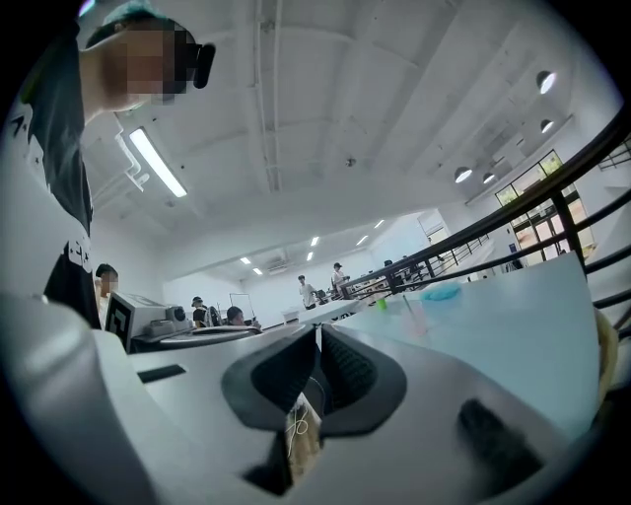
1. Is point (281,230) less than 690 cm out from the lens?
yes
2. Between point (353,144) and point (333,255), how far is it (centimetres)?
Close to 351.7 cm.
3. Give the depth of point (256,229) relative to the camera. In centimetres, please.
It's 302.0 cm away.
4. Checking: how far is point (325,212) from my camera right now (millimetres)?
Estimated at 3390 mm.
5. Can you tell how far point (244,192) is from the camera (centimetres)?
308.4 cm from the camera.
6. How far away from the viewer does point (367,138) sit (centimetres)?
Point (367,138) sits about 291.4 cm away.
